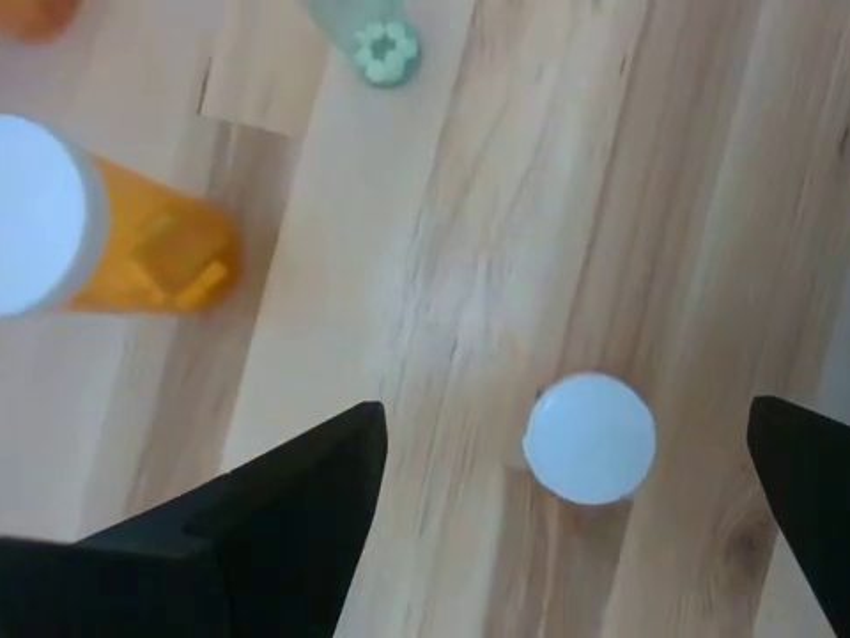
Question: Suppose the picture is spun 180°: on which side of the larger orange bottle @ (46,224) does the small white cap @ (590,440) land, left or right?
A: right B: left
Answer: B

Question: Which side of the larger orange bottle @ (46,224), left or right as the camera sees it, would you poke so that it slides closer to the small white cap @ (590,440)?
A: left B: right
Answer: A

